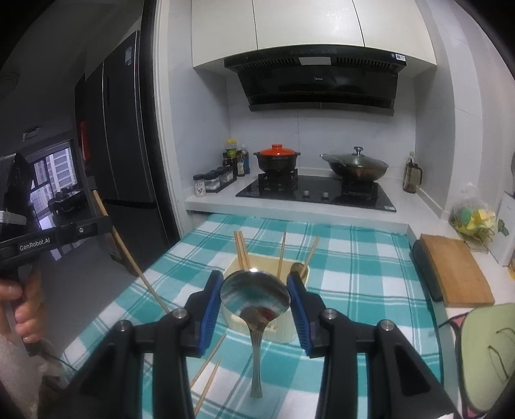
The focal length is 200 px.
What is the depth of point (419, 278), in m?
0.417
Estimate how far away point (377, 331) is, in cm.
6.0
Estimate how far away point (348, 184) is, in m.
0.863
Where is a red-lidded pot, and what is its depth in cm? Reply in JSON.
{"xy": [277, 159], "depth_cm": 92.5}
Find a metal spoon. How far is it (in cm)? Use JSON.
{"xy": [258, 297], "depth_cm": 10.1}
